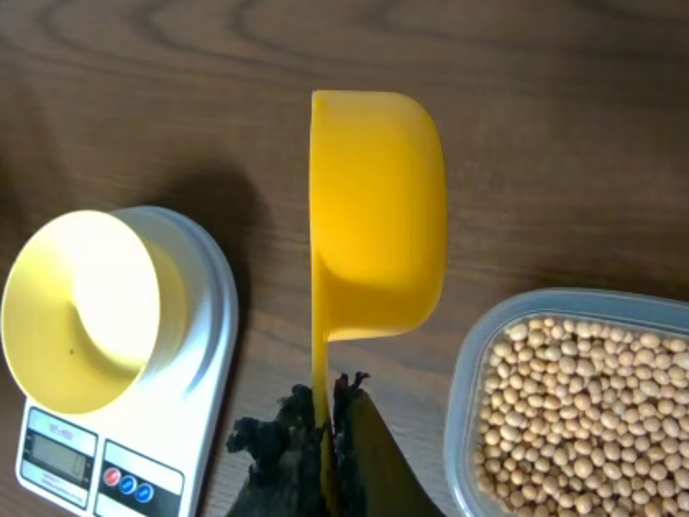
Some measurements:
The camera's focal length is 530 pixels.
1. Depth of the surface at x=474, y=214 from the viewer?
The surface at x=474, y=214 sits 12.7 inches from the camera.
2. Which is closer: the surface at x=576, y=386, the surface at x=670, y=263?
Measured from the camera, the closer of the surface at x=576, y=386 and the surface at x=670, y=263 is the surface at x=576, y=386.
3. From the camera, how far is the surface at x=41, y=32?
The surface at x=41, y=32 sits 17.8 inches from the camera.
